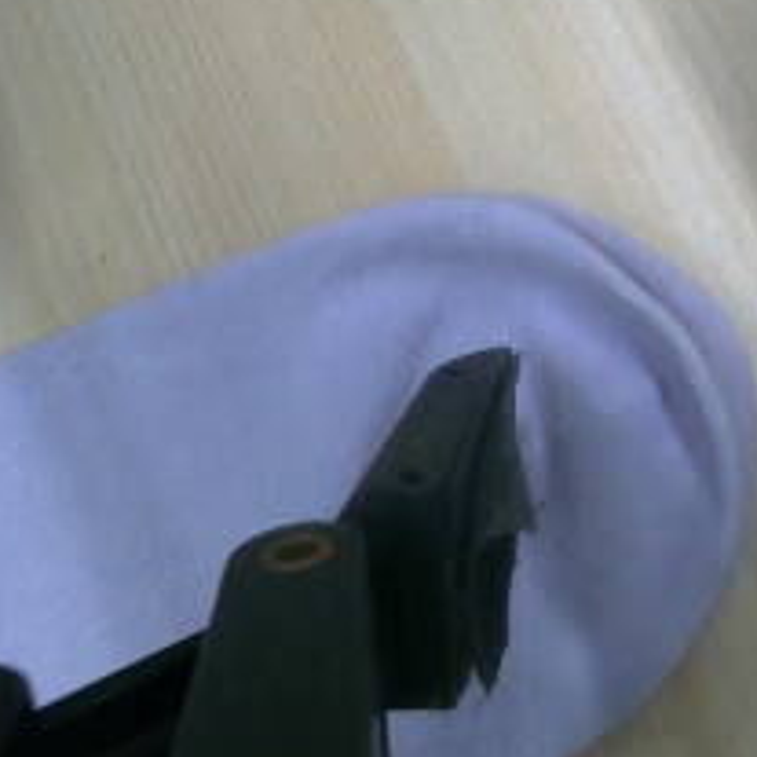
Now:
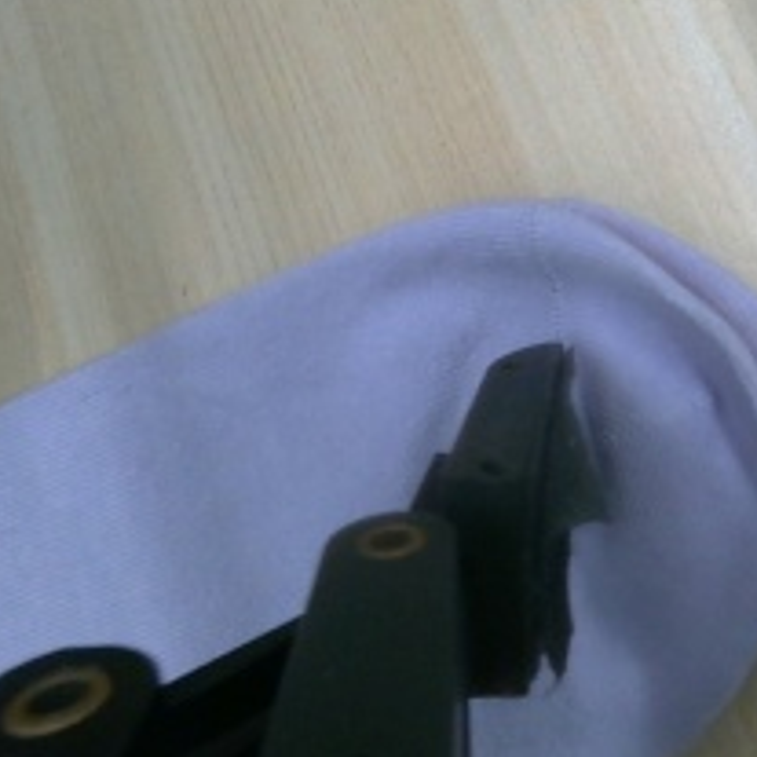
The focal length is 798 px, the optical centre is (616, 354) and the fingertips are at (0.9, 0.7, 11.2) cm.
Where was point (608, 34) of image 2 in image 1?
[516, 4]
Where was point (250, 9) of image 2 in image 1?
out of view
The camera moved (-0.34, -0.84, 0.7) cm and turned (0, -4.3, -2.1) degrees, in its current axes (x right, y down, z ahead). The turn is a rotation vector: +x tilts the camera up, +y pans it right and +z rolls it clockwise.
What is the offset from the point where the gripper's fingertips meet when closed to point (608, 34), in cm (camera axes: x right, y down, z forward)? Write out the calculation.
In image 1: (516, 4)
Lens distortion: small
With the camera's turn undone = (516, 4) rotated by (0, 4.3, 2.1) degrees = (589, 4)
Disparity in y = 4 - 34 = -30 px
Pixels from centre = 4 - 354 = -350 px
Depth = (focal length × move down - pixels from centre × move ahead) / disparity = (798 × (-0.84) - (-350) × 0.7) / (-30) = (-670.32 - (-245)) / (-30) = -425.32 / (-30) = 14.2 cm
Right of the camera = (x - centre x) × depth / focal length = (608 - 616) × 14.2 / 798 = -0.1 cm
Down from the camera = (y - centre y) × depth / focal length = (34 - 354) × 14.2 / 798 = -5.7 cm
From the fingertips = (right, down, depth) - fingertips = (-0.1, -5.7, 14.2) - (0.9, 0.7, 11.2) = (-1.0, -6.4, 3.0) cm
Between the fingers? no
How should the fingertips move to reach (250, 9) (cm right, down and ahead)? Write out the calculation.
In image 1: out of view, so can't triangulate
Depth ≈ 14.1 cm
Right of the camera = (x - centre x) × depth / focal length = (250 - 616) × 14.1 / 798 = -6.5 cm
Down from the camera = (y - centre y) × depth / focal length = (9 - 354) × 14.1 / 798 = -6.1 cm
From the fingertips = (right, down, depth) - fingertips = (-6.5, -6.1, 14.1) - (0.9, 0.7, 11.2) = (-7.4, -6.8, 2.9) cm
Between the fingers? no
